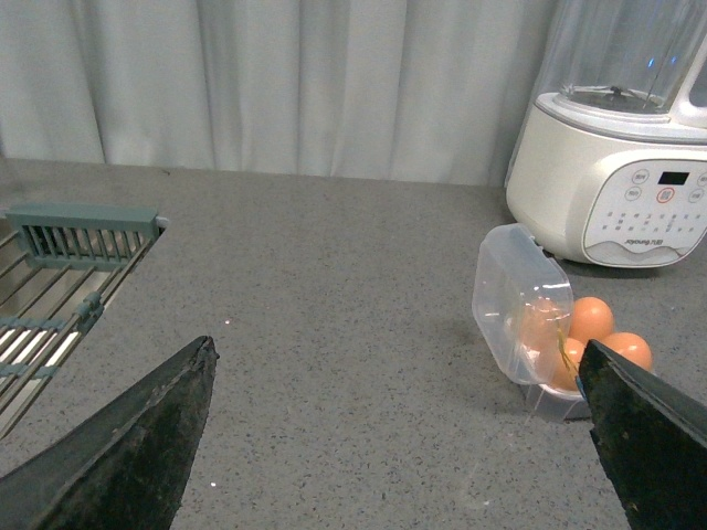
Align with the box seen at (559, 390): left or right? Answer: right
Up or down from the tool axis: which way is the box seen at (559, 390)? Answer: down
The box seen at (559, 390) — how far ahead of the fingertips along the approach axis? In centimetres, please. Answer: 17 centimetres
